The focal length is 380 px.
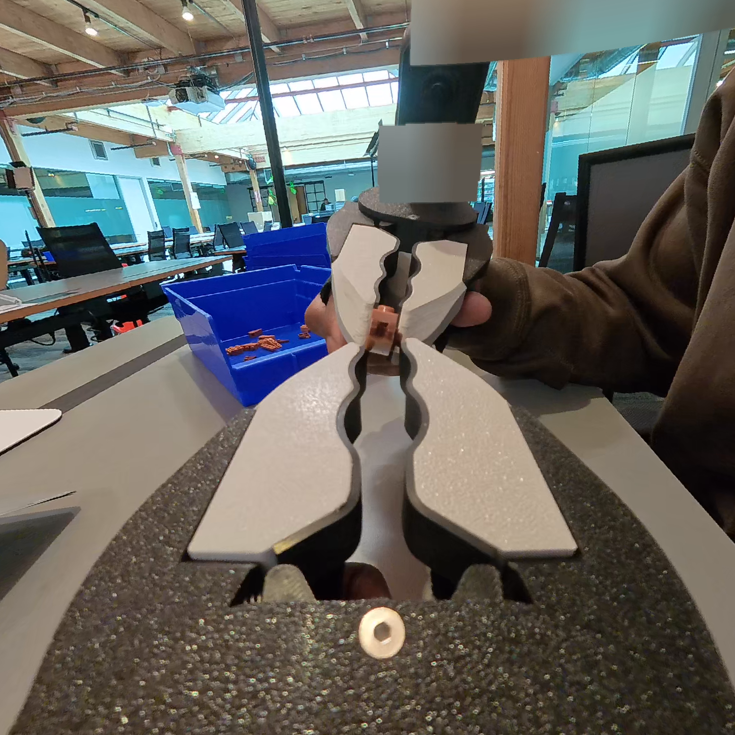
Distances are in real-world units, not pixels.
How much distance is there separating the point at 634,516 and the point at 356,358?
0.255 feet

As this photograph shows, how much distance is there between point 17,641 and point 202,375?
1.108ft

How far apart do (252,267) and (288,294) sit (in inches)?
20.64

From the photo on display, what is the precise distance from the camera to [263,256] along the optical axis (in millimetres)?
1106

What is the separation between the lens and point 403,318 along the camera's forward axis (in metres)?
0.158

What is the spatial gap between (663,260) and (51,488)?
542 millimetres

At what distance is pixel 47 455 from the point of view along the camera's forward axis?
0.356 m

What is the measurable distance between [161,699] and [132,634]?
0.013 metres

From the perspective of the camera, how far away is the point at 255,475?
0.078 m

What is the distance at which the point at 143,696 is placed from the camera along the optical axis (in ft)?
0.148

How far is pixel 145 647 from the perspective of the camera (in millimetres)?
53

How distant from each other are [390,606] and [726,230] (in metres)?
0.336

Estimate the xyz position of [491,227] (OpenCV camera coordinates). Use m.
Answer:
(1.372, -1.548, 4.137)

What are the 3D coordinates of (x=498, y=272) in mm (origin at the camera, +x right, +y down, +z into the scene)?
(109, -79, 309)

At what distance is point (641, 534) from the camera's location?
6.3 cm

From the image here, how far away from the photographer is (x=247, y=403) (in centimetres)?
40.2

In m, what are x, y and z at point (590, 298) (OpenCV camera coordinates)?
(0.207, -0.064, 0.343)

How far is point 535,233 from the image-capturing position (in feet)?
5.559
